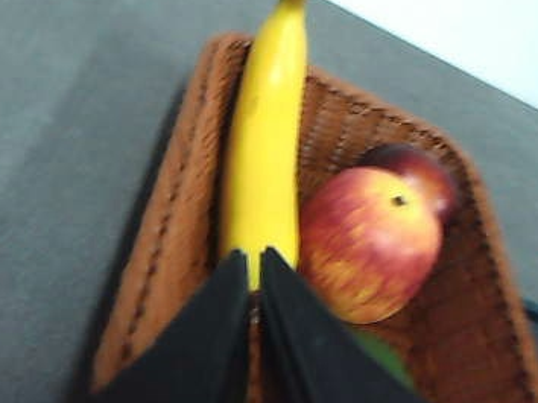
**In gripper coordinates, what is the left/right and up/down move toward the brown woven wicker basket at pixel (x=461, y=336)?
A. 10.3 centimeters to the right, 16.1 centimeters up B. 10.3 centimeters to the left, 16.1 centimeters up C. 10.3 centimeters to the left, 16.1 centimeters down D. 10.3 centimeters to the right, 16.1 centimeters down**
D

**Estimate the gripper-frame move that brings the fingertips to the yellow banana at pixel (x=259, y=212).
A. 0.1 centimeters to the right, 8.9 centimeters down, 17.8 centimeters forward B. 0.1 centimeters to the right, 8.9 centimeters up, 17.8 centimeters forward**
A

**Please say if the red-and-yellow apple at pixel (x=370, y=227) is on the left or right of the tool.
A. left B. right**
B

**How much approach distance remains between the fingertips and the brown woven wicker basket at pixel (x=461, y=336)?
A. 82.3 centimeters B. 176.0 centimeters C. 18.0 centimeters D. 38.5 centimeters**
C

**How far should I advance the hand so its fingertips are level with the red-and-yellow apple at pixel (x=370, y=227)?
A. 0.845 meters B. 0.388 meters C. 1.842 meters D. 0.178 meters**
D

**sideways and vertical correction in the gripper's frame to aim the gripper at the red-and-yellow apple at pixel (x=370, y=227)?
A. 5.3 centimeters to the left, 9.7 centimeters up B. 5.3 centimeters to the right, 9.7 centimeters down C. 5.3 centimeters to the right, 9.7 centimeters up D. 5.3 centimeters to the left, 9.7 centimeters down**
B

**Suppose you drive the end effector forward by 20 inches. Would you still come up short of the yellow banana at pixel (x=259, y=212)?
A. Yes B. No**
B

